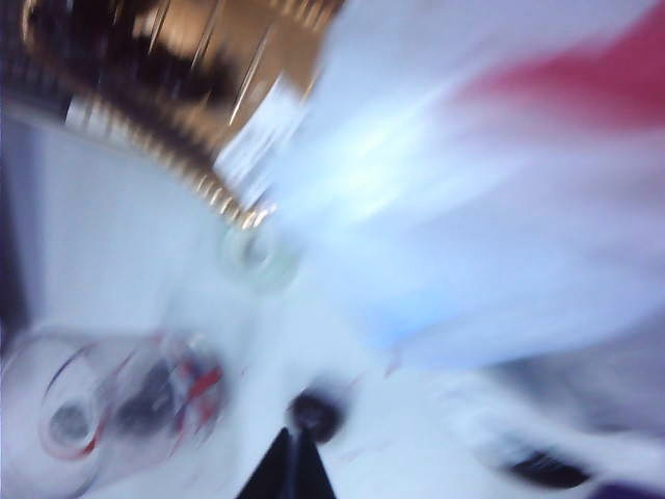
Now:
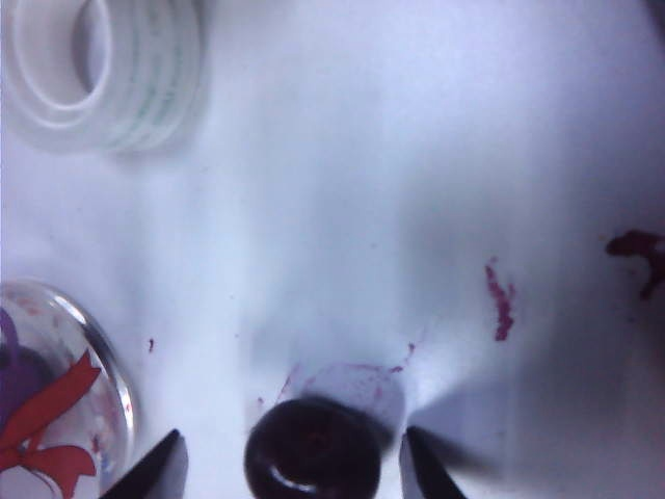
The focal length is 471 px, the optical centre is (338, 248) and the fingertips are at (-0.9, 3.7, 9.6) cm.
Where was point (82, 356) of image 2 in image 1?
[213, 369]
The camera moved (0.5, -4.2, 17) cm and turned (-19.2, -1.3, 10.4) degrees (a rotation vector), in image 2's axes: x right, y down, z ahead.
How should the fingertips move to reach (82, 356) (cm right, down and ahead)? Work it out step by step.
In image 1: (213, 369)
Lens distortion: small
Corrected for the turn = (213, 369) rotated by (19.2, 1.3, -10.4) degrees = (237, 228)
Parallax in x = 237 - 82 = 155 px
Pixels from centre = 237 - 338 = -101 px
Depth = (focal length * move right - pixels from centre * move ahead) / parallax = (471 * 0.5 - (-101) * 17) / 155 = (235.5 - (-1717)) / 155 = 1952.5 / 155 = 12.6 cm
Right of the camera = (x - centre x) * depth / focal length = (82 - 338) * 12.6 / 471 = -6.8 cm
Down from the camera = (y - centre y) * depth / focal length = (356 - 248) * 12.6 / 471 = 2.9 cm
Offset = (right, down, depth) - fingertips = (-6.8, 2.9, 12.6) - (-0.9, 3.7, 9.6) = (-5.9, -0.8, 3.0) cm
Between the fingers? no
